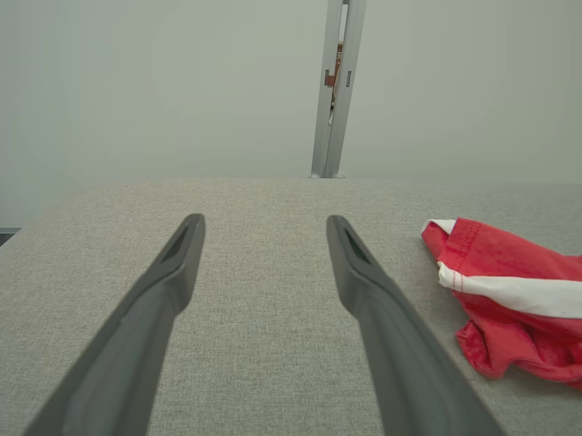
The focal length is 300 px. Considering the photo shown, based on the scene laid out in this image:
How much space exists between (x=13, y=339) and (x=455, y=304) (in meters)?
0.353

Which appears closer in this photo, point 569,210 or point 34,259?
point 34,259

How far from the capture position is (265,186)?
445mm

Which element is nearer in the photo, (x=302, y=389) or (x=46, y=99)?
(x=302, y=389)

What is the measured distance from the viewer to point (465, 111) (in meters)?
0.770

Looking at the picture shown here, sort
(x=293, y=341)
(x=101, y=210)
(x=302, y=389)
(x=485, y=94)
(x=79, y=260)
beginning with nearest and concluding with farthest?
(x=302, y=389), (x=293, y=341), (x=79, y=260), (x=101, y=210), (x=485, y=94)

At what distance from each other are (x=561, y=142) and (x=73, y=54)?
125.2cm

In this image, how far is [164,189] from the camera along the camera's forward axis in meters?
0.419

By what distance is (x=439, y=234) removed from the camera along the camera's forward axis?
0.298 m

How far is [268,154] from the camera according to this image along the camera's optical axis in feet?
2.494

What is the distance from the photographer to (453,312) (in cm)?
25.6

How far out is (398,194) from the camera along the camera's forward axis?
43.8 centimetres

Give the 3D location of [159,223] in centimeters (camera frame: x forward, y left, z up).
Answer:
(33.2, 15.3, -0.7)

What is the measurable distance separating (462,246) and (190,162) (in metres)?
0.651

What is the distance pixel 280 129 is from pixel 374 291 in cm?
69.5

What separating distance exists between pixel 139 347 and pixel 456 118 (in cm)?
89.1

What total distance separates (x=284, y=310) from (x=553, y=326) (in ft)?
0.596

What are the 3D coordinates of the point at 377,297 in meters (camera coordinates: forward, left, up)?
(0.080, -0.022, -0.020)

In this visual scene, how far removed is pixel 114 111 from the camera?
650 mm

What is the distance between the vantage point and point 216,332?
0.724 ft

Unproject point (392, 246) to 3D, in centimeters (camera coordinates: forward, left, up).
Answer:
(32.3, -10.5, -3.0)

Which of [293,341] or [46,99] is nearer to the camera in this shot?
[293,341]

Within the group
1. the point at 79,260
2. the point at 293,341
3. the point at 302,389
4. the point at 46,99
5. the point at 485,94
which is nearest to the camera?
the point at 302,389
